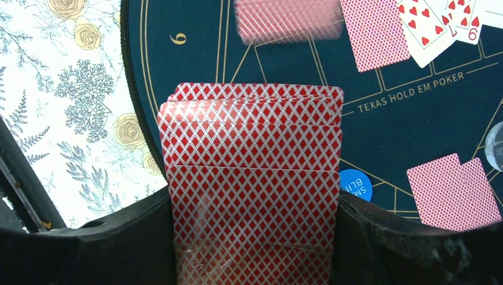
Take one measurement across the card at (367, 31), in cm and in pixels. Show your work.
Actual size ≈ 6.2 cm
Edge pixels: (349, 36), (401, 23)
Apparent size = √((401 - 349)² + (36 - 23)²) = 54 px
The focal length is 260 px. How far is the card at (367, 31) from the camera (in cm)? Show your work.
Depth = focal length × actual size / apparent size = 260 × 6.2 / 54 = 29.9 cm
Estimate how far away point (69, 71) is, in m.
0.26
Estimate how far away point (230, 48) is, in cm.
27.0
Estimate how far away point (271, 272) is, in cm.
10.1
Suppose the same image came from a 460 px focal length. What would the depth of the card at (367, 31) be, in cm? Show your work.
Depth = focal length × actual size / apparent size = 460 × 6.2 / 54 = 52.8 cm
